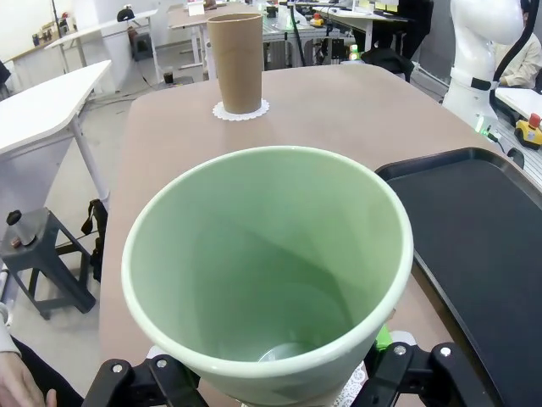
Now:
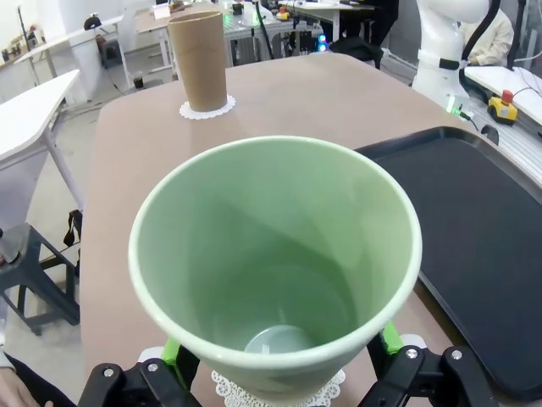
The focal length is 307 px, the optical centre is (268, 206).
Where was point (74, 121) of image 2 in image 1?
[101, 110]
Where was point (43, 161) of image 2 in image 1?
[67, 147]
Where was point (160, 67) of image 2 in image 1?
[190, 64]
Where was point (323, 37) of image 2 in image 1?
[355, 46]
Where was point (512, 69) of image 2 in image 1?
[540, 92]
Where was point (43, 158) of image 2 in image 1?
[67, 144]
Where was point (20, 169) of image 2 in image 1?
[43, 153]
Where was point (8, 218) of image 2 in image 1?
[27, 201]
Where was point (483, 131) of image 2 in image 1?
[509, 154]
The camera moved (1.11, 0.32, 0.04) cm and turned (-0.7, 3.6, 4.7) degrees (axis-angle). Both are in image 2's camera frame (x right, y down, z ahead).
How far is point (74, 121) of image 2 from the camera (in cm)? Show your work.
In image 1: (101, 110)
Lens distortion: too large to triangulate
Depth ≈ 263.7 cm
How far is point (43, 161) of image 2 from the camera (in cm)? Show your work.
In image 1: (67, 147)
Lens distortion: too large to triangulate
Depth ≈ 214.8 cm
